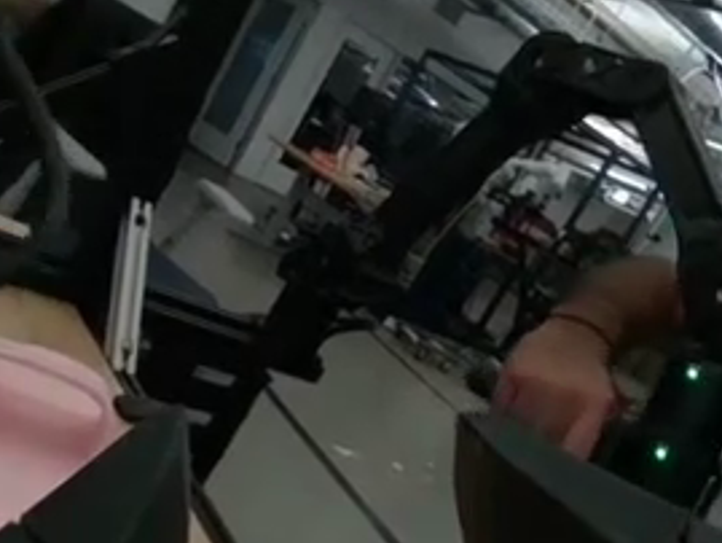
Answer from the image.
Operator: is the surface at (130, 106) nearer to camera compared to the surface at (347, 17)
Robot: Yes.
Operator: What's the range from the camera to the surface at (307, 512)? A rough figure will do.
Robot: Approximately 2.7 meters.
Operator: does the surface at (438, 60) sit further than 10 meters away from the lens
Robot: No.
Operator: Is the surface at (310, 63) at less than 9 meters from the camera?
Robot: Yes.
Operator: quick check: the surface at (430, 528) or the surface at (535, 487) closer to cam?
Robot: The surface at (535, 487).
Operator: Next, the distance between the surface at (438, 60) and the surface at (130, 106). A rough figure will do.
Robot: Approximately 4.7 meters.
